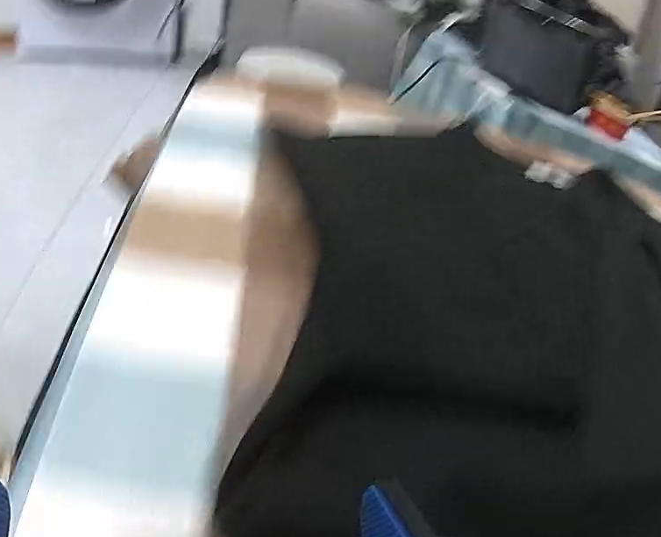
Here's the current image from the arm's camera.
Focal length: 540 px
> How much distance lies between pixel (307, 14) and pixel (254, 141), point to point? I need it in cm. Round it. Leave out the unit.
153
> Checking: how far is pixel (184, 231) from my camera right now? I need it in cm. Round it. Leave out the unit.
30
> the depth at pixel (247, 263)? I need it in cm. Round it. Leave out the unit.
29
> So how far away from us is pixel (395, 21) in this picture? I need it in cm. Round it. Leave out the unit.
175
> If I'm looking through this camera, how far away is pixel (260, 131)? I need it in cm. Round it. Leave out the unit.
43
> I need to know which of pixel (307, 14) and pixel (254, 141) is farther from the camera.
pixel (307, 14)
